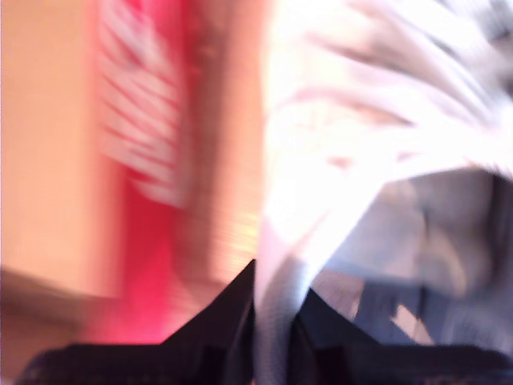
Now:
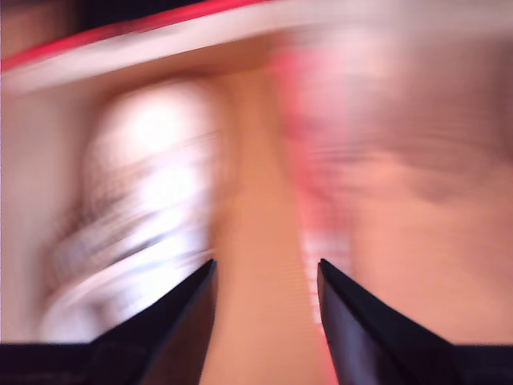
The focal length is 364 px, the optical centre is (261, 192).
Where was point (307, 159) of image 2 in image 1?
out of view
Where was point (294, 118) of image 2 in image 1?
out of view
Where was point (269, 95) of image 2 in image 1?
out of view
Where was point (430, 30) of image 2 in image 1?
out of view
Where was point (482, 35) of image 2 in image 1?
out of view
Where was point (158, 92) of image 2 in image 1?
out of view
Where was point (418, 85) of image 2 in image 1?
out of view
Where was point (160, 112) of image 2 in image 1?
out of view
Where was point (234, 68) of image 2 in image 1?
out of view
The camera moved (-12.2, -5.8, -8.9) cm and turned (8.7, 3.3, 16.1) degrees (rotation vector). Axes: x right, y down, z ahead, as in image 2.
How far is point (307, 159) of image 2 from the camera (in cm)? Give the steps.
Match in image 1: out of view, so can't triangulate
Depth by eye: about 31.2 cm
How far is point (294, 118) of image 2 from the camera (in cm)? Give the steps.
Match in image 1: out of view, so can't triangulate
Depth by eye: about 31.3 cm
